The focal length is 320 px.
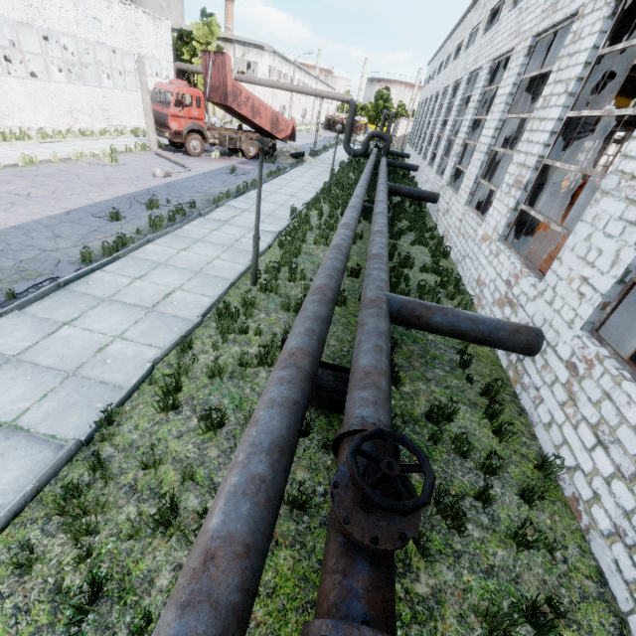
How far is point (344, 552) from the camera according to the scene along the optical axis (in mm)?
2461

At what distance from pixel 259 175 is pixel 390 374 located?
4.97 m

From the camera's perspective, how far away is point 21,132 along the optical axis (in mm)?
17609

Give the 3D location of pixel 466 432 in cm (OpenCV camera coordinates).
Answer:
(226, 174, 483)

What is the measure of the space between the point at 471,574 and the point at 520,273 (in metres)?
6.08

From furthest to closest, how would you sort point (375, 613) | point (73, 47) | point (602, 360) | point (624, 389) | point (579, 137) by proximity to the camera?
1. point (73, 47)
2. point (579, 137)
3. point (602, 360)
4. point (624, 389)
5. point (375, 613)

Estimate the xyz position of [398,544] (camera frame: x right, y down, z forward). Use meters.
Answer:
(0.59, 1.65, 2.32)

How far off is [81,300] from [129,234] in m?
3.80

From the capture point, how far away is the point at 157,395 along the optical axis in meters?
4.71

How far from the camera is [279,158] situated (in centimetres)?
2572

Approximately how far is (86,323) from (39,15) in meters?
22.8

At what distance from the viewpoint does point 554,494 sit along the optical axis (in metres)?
4.59

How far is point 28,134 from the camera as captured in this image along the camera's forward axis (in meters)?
17.3

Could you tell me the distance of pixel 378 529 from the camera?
2379 mm

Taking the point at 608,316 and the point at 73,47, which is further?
the point at 73,47

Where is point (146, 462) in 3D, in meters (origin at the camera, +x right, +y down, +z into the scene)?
(-2.16, 1.82, 4.01)

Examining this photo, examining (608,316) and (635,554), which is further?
(608,316)

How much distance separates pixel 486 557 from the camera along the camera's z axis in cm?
374

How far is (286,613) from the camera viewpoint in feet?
10.00

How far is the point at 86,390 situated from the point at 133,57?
30.3m

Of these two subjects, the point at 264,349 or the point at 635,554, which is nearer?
the point at 635,554

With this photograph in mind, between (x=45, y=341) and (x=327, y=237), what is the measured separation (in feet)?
29.2

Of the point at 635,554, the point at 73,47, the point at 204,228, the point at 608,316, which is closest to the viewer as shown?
the point at 635,554
